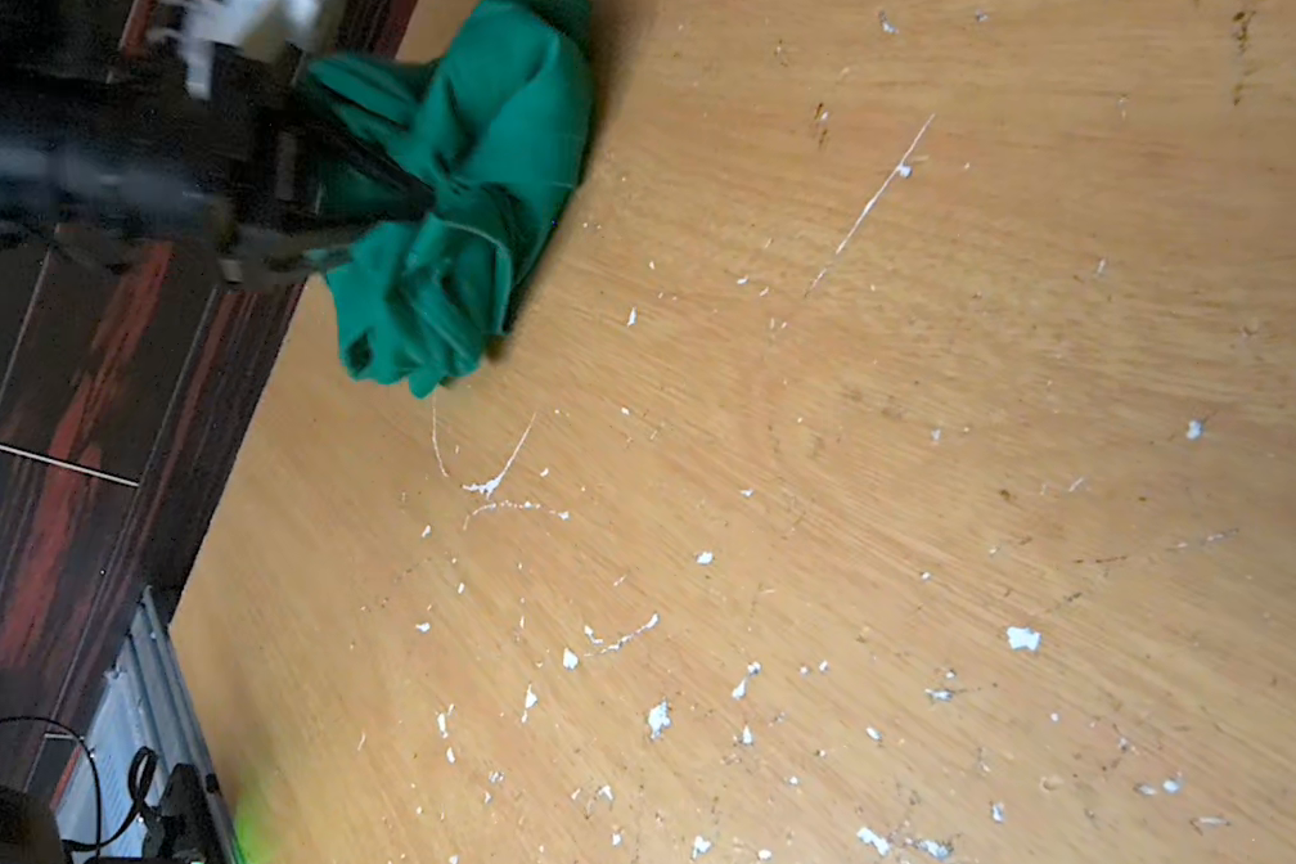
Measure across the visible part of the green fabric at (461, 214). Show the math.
Physical size ~ 15.7 cm
Endpoints: (452, 40), (471, 373)
Size in pixels = sqrt((471 - 452)**2 + (373 - 40)**2) = 334 px
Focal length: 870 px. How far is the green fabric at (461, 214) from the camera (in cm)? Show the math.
Distance = focal length * physical size / size in pixels = 870 * 15.7 / 334 = 40.9 cm
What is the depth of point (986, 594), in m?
0.216
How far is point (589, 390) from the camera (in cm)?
35.3
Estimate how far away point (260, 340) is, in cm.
69.1
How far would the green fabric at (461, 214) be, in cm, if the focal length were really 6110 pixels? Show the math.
Distance = focal length * physical size / size in pixels = 6110 * 15.7 / 334 = 287.2 cm
